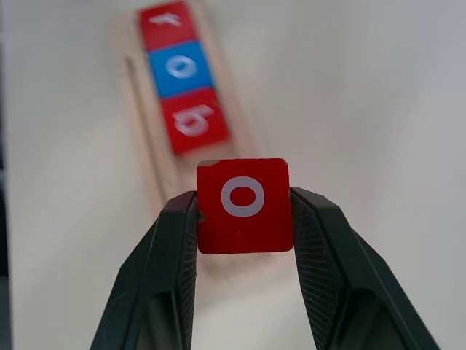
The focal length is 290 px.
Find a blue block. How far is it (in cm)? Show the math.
Pixel: (180, 67)
Edge pixels: (153, 75), (207, 62)
Apparent span = sqrt((207 - 153)**2 + (75 - 62)**2) = 56 px
Actual span ~ 3.3 cm
Depth = focal length * actual span / apparent span = 290 * 3.3 / 56 = 17.1 cm
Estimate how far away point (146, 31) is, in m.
0.181
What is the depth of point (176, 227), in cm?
7.1
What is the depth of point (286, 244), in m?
0.096
